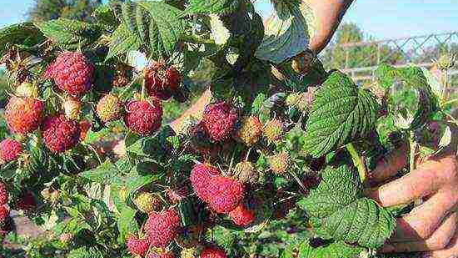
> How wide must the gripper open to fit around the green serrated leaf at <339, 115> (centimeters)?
4.8
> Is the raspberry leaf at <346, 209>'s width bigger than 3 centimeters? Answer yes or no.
yes
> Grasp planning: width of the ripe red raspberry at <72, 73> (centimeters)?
2.3
